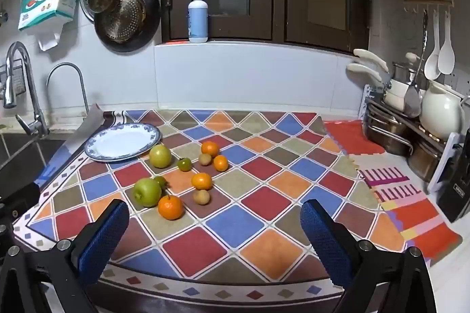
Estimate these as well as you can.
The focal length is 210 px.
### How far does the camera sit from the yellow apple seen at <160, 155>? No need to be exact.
Measured from the camera, the yellow apple seen at <160, 155> is 424 mm away.

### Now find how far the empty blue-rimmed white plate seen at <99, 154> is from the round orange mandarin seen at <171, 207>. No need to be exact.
The round orange mandarin and the empty blue-rimmed white plate sit about 287 mm from each other.

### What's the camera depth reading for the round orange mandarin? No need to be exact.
The image puts the round orange mandarin at a depth of 303 mm.

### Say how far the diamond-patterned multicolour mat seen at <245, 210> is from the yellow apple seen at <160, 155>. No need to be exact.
The 3D distance between the diamond-patterned multicolour mat and the yellow apple seen at <160, 155> comes to 206 mm.

